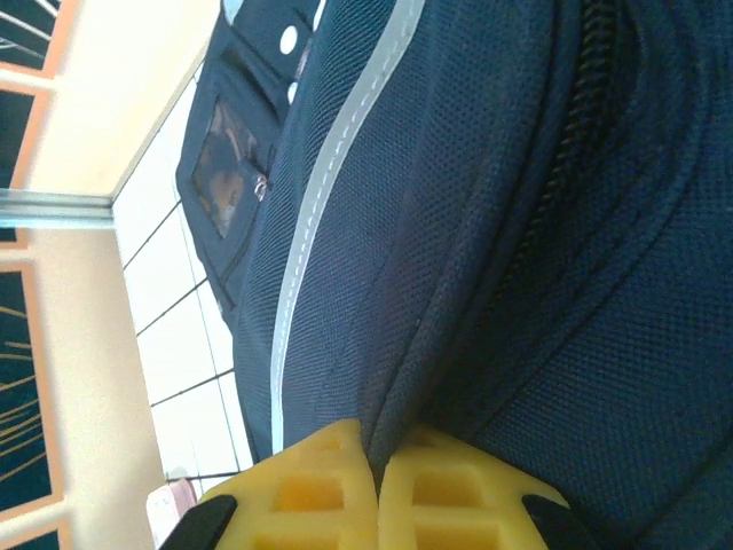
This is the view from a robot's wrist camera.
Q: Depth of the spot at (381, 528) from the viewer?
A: Around 5.6 centimetres.
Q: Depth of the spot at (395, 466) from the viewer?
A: Around 7.1 centimetres.
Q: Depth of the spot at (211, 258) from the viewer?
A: Around 34.8 centimetres.
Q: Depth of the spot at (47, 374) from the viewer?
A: Around 60.9 centimetres.
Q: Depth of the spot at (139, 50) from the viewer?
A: Around 46.0 centimetres.
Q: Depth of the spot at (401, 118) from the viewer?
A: Around 8.6 centimetres.
